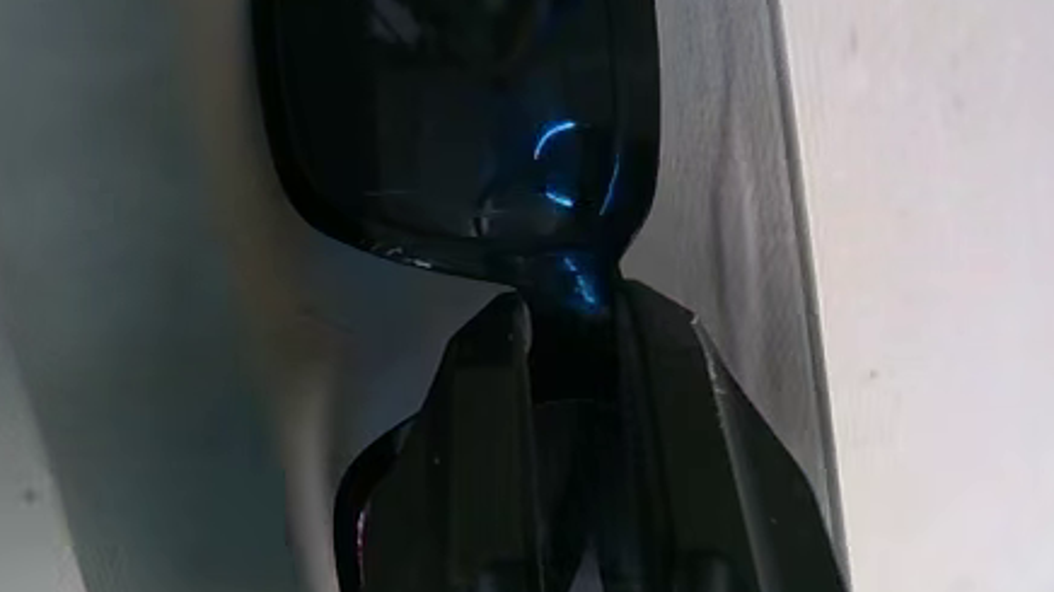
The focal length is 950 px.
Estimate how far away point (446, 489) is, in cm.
9.4
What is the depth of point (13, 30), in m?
0.111
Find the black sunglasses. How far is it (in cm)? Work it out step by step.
Position in the image: (458, 8)
Endpoints: (304, 212), (656, 162)
Size in pixels = √((656 − 304)² + (212 − 162)²) = 356 px
Physical size ≈ 4.7 cm
Depth = focal length × physical size ÷ size in pixels = 950 × 4.7 ÷ 356 = 12.5 cm
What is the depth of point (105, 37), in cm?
11.7
